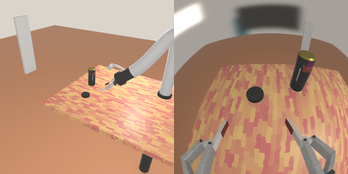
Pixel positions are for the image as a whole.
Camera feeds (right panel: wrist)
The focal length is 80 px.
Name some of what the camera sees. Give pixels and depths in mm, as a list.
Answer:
- can (302,70): 184 mm
- cap (254,94): 245 mm

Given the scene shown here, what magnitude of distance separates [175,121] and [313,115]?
7.459 feet

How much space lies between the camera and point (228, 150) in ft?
0.49

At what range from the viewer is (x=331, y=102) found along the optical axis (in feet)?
0.69

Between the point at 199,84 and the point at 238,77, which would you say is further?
the point at 199,84

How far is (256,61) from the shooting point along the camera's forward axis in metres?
1.81

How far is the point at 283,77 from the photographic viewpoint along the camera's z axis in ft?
1.00

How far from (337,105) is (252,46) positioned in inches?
109.22

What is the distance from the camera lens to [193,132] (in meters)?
0.17

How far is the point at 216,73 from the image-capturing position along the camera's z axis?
167.3cm

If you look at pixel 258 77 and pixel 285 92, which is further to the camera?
pixel 258 77

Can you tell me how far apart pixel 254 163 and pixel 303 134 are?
0.15 metres

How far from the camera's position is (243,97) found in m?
0.26

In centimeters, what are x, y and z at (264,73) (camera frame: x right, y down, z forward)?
(1.3, -5.9, 32.8)

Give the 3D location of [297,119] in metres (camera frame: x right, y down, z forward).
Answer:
(0.108, 0.093, 0.198)

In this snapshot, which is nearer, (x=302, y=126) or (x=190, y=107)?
(x=302, y=126)

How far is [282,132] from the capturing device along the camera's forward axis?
0.18 m

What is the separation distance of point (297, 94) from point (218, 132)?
0.25 meters
